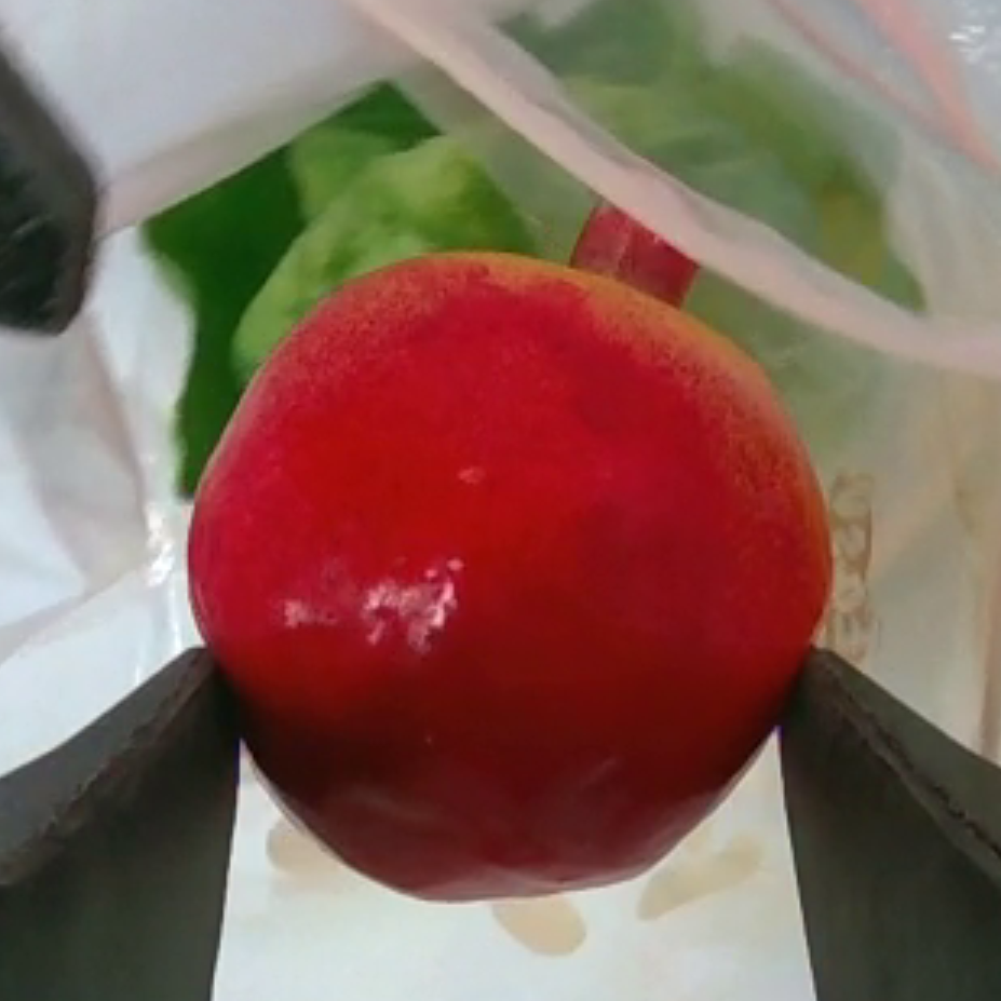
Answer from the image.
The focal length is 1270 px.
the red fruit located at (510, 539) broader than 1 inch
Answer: Yes
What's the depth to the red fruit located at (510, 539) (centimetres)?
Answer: Roughly 13.1 centimetres from the viewpoint.
